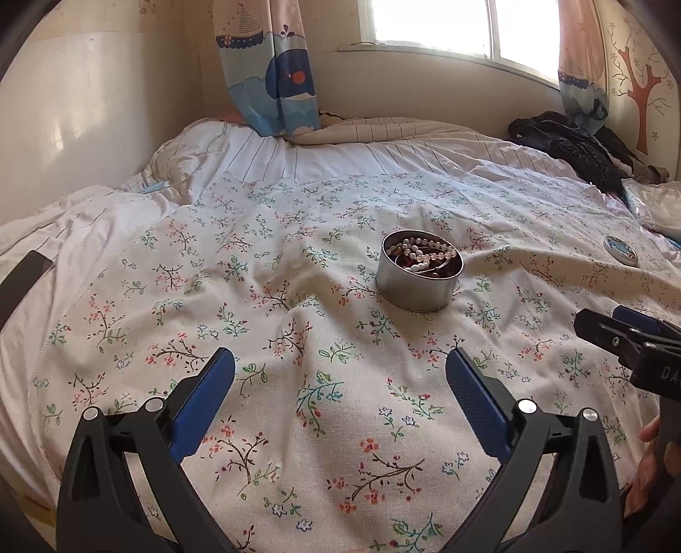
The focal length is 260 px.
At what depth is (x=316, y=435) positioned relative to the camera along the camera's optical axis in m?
0.15

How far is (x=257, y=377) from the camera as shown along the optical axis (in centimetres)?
20.1

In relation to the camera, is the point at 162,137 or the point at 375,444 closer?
the point at 375,444

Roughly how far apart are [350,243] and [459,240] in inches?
6.61

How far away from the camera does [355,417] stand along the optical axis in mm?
160

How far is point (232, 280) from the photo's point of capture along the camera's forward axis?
0.32 m

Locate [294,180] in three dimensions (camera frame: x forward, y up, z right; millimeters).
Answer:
(646, 252, -114)

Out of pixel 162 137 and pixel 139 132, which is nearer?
pixel 139 132

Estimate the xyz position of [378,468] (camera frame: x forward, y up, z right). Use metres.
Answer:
(0.129, -0.119, 0.025)

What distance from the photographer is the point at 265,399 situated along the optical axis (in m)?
0.19

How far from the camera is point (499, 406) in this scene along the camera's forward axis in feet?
0.21

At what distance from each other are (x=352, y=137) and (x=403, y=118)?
262 mm

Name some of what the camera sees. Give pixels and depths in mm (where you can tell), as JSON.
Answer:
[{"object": "black jacket", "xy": [569, 144]}, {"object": "lid", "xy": [621, 250]}, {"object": "round silver tin", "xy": [414, 288], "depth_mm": 264}, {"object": "whale-print curtain", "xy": [277, 77], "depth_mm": 748}, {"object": "flowered bedspread", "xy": [297, 426], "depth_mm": 161}]

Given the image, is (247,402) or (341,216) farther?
(341,216)

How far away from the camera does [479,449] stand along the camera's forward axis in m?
0.14

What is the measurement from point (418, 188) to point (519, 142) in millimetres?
710

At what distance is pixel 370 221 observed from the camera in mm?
402

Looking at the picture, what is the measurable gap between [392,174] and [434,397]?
571 millimetres
